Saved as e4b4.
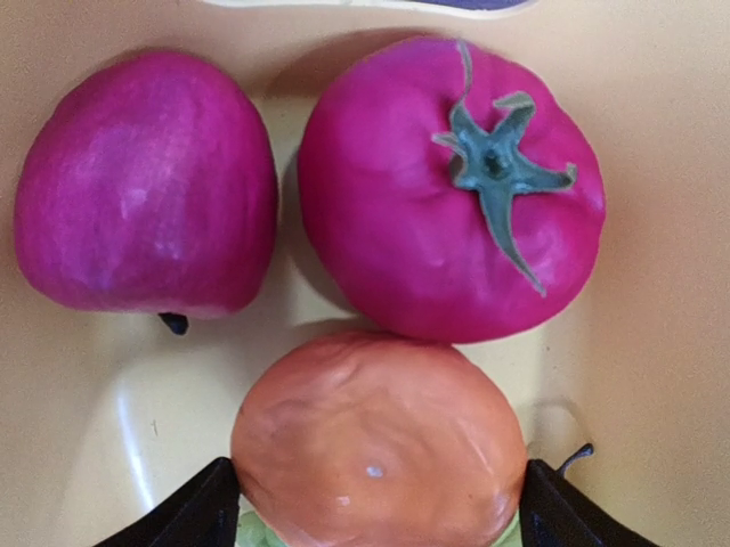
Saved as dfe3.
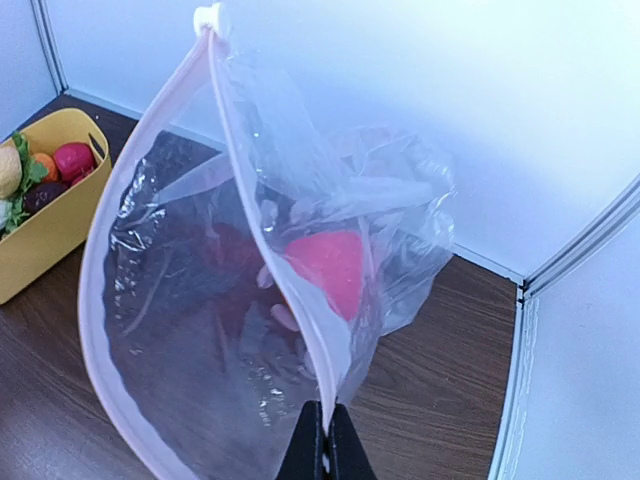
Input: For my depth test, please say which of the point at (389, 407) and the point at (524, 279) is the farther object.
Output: the point at (524, 279)
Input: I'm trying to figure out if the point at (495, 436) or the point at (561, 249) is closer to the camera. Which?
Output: the point at (495, 436)
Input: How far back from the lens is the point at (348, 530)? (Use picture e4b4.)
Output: 3.0 inches
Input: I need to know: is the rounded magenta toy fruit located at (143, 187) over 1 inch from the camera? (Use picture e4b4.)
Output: yes
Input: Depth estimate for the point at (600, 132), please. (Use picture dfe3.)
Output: 12.7 inches
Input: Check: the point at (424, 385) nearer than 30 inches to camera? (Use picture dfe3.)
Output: yes
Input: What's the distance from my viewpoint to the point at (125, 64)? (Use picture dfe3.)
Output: 20.9 inches
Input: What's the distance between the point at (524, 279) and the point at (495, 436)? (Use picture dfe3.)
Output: 11.7 inches
